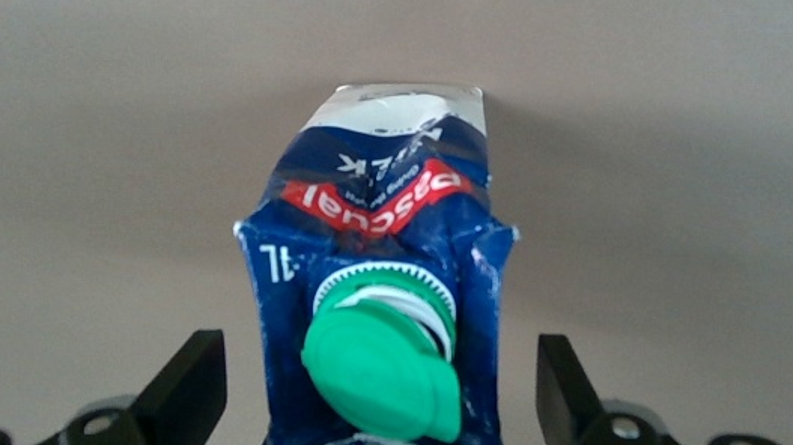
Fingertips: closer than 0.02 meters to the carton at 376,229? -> nope
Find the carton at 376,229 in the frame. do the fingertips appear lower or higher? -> lower
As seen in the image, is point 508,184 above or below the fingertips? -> above
